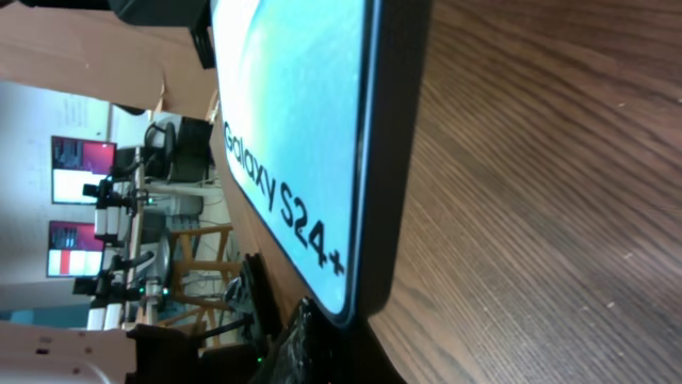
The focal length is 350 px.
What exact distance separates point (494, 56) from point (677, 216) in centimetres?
12.0

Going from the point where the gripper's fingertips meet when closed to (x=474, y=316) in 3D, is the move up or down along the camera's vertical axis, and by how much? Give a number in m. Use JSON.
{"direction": "down", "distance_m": 0.038}

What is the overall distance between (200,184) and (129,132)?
0.859m

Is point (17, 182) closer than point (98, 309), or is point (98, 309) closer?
point (98, 309)

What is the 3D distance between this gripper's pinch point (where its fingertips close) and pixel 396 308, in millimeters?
172

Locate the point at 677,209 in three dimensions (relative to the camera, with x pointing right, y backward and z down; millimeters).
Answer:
(131, -133, 7)

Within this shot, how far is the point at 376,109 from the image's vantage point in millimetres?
39

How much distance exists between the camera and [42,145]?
303.4cm

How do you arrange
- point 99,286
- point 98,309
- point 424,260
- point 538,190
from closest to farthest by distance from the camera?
point 538,190 < point 424,260 < point 99,286 < point 98,309

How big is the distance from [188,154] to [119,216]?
139.2 centimetres

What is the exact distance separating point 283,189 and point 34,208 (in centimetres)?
406.5

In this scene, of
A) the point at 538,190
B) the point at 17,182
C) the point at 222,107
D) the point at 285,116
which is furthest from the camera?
the point at 17,182

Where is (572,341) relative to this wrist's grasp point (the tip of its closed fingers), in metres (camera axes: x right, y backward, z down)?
(0.109, -0.063, 0.035)

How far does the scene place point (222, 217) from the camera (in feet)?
9.889

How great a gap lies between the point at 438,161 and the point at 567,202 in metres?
0.083

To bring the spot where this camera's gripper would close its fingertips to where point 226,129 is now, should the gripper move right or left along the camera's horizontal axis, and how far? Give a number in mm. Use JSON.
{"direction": "left", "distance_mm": 32}

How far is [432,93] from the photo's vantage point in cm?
24.1

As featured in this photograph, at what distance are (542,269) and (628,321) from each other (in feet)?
0.123

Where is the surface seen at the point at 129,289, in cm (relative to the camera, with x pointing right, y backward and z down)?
(-93.1, -153.0, 44.2)

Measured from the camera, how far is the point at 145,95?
663 millimetres

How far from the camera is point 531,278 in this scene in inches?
6.91

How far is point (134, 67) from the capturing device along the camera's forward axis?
2.063 ft

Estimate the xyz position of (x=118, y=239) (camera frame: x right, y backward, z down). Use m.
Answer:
(-1.340, -2.095, 0.299)

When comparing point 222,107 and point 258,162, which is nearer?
point 258,162

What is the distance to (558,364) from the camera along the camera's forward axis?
0.162 meters

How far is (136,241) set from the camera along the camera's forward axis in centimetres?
208.4
